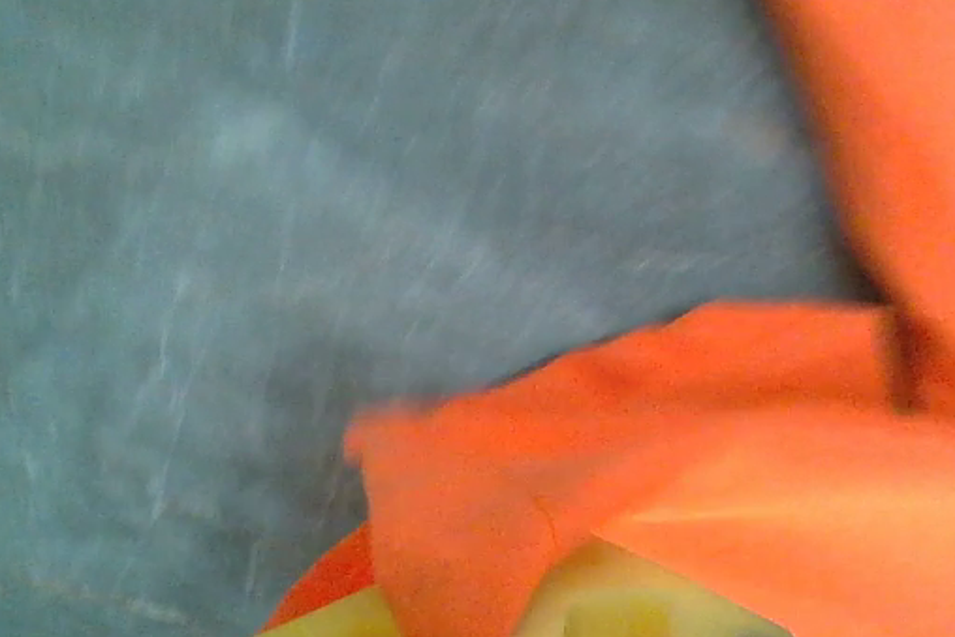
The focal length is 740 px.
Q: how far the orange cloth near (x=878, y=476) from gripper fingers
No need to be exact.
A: 0.16 meters
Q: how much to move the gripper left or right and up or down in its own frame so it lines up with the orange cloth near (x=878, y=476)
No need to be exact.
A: 0.11 meters right, 0.07 meters down
